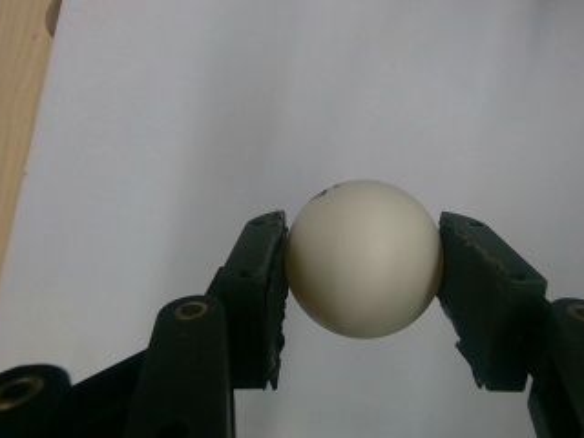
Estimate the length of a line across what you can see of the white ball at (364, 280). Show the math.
Actual size ≈ 3.4 cm
Edge pixels: (364, 181), (364, 338)
Size in pixels = 338 − 181 = 157 px
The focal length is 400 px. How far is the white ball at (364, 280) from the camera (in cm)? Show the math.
Distance from the camera = focal length × actual size / size in pixels = 400 × 3.4 / 157 = 8.7 cm
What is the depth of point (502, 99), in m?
0.275
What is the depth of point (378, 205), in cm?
8.4
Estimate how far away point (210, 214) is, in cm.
30.4
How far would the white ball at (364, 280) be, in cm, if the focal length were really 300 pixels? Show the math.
Distance from the camera = focal length × actual size / size in pixels = 300 × 3.4 / 157 = 6.5 cm
